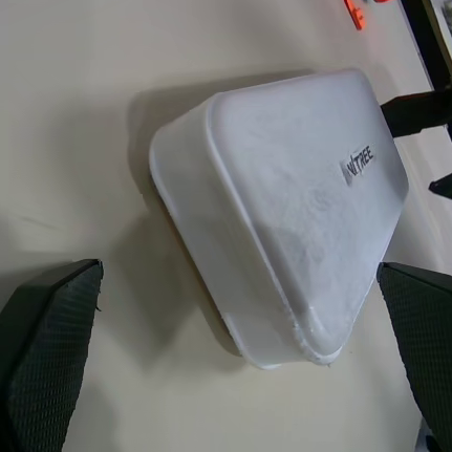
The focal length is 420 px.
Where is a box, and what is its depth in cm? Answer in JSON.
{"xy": [283, 202], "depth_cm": 11.2}
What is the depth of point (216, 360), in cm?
13.1
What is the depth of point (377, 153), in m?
0.20
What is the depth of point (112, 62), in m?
0.13
